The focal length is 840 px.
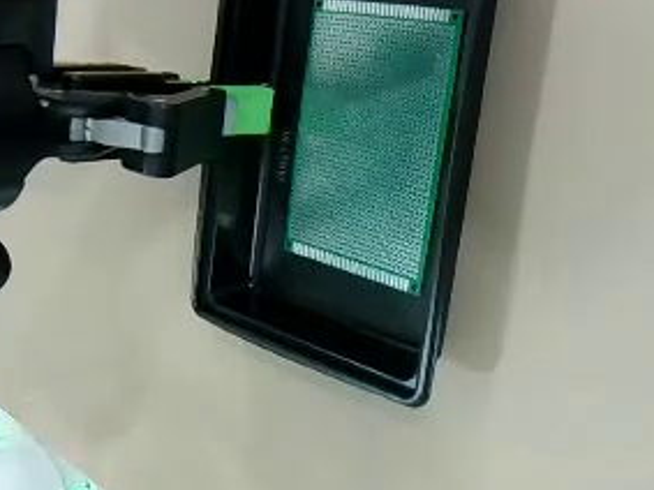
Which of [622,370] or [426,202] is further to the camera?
[426,202]

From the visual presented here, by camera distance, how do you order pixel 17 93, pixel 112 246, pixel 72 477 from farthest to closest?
1. pixel 72 477
2. pixel 112 246
3. pixel 17 93

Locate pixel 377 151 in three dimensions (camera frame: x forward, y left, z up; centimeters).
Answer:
(35.5, -2.2, 4.1)

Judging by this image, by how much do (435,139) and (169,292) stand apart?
0.653ft

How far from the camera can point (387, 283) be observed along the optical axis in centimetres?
35.9

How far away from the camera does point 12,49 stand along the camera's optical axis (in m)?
0.277

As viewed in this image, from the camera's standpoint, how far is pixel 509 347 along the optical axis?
32.2 cm

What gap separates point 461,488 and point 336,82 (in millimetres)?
188

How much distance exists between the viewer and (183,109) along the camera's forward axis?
287 millimetres

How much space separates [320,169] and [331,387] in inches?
4.04

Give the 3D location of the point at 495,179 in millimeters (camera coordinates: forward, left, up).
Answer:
(320, -66, 26)

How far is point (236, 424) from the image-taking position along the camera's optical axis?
1.443 ft

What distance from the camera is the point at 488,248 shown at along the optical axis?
0.325 meters

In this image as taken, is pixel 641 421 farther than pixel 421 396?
No

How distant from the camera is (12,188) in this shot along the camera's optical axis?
0.954ft

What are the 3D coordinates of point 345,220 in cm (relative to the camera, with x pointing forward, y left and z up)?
(37.1, -0.8, 1.1)

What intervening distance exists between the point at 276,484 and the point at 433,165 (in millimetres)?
194

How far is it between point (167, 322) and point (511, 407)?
0.732 ft

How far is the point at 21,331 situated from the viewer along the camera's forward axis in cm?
59.7

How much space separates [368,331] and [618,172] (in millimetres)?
137

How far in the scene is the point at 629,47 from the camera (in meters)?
0.277

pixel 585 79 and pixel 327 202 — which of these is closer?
pixel 585 79

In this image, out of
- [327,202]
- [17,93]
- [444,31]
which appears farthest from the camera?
[327,202]
